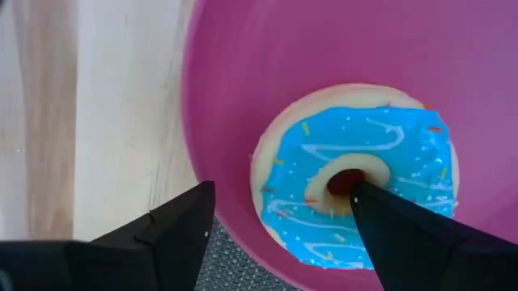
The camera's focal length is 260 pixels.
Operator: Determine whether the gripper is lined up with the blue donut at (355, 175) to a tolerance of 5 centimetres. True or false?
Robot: true
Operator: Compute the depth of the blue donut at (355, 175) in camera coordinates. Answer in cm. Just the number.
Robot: 10.7
